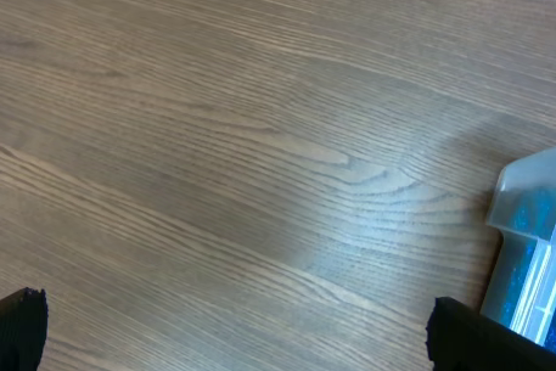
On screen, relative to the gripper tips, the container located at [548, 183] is higher.
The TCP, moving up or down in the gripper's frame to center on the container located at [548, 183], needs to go 5.9 cm down.
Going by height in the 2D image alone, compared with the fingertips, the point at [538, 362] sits lower.
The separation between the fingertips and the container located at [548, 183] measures 29.7 cm.
